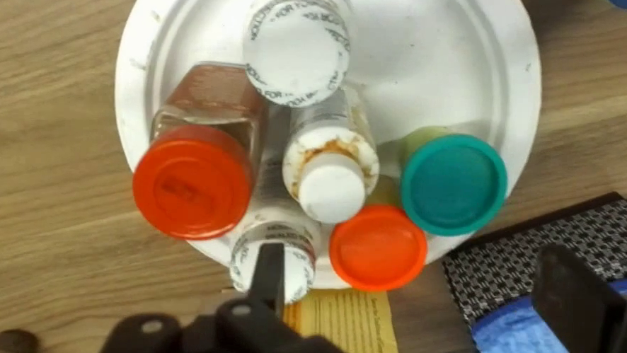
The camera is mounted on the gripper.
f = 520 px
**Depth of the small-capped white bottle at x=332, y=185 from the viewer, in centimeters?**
About 20.4 centimeters.

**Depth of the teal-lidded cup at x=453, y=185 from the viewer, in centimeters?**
About 25.2 centimeters.

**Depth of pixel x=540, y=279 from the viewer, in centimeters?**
About 15.7 centimeters.

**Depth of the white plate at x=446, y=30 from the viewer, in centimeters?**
About 26.5 centimeters.

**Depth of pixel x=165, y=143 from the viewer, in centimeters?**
About 18.4 centimeters.

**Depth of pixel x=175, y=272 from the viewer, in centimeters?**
About 34.4 centimeters.

